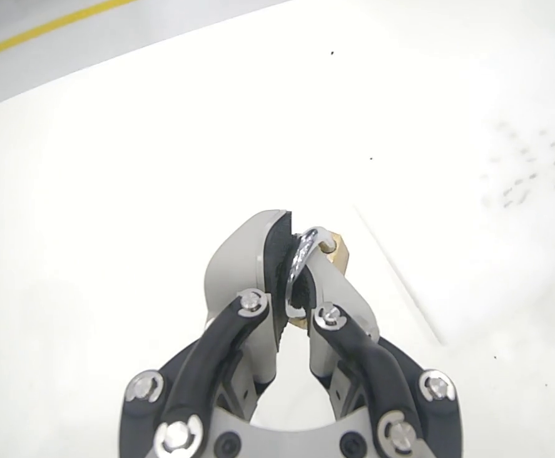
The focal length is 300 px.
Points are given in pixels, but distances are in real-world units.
Distance, the point at (210,388) to the point at (219,15)?
Answer:
About 174 cm.
Say the depth of the point at (27,25).
Answer:
About 156 cm.
From this vantage point, how far off is the point at (318,220)?
Answer:
About 23 cm.
What's the distance to the point at (41,51) from the camera position?
Answer:
About 146 cm.
